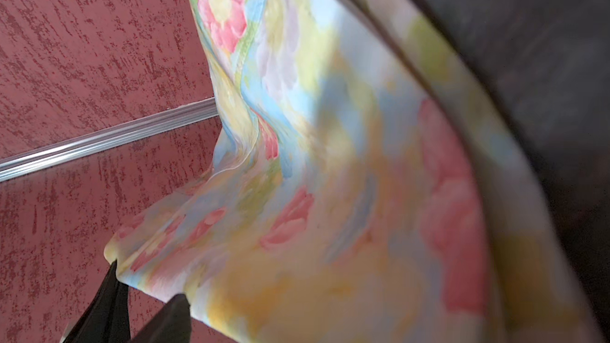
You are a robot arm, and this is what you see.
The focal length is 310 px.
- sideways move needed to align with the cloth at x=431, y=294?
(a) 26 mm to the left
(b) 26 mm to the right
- b
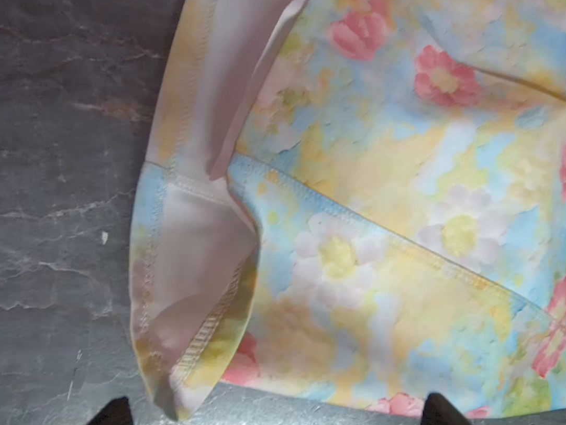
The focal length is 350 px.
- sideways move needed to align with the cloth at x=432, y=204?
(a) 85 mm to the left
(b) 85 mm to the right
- b
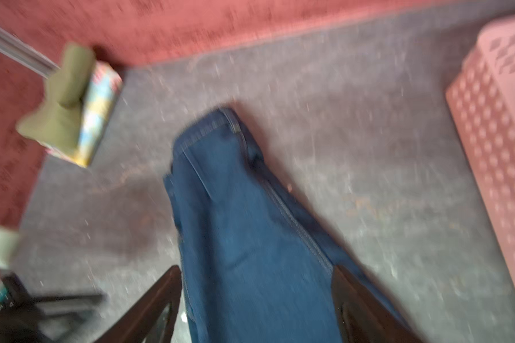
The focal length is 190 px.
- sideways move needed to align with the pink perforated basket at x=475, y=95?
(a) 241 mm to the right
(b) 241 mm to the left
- a
